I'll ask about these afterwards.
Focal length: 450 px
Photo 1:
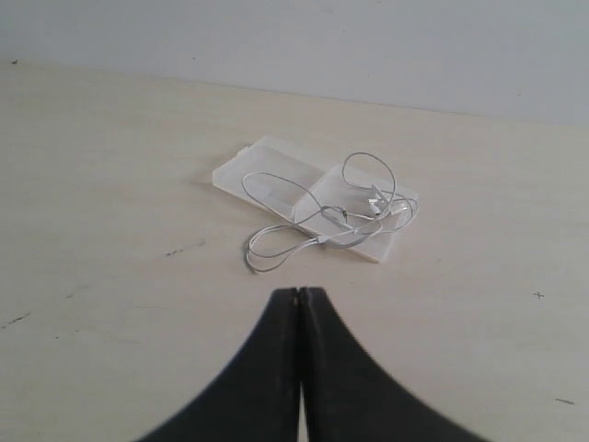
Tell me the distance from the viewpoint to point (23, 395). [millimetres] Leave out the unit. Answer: 261
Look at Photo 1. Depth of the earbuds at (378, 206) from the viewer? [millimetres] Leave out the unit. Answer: 470
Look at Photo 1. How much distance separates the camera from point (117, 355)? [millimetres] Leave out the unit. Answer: 290
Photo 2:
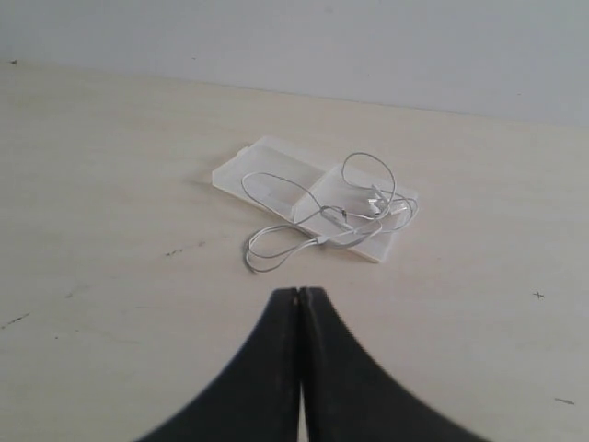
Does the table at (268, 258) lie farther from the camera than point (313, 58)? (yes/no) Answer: no
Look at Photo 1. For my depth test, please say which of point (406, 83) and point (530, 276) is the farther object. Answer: point (406, 83)
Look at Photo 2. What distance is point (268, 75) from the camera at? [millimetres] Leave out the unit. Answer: 654
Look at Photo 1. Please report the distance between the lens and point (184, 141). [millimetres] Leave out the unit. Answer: 516
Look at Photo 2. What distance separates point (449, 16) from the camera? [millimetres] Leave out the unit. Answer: 622
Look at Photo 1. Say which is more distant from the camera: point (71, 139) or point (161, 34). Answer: point (161, 34)
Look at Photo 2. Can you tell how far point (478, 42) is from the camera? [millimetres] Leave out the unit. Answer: 647
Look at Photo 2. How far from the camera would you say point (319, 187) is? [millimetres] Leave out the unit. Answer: 483
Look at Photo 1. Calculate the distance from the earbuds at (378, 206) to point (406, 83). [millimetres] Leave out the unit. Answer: 287
